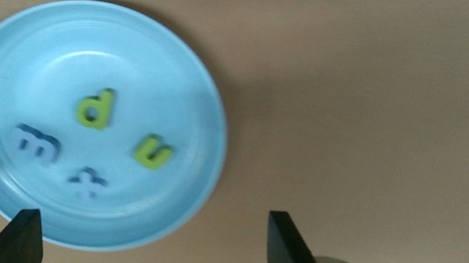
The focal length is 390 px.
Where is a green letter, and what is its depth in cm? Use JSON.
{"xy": [94, 110], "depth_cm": 29.7}
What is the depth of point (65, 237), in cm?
31.4
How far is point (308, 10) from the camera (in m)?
0.280
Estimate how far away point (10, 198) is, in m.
0.310
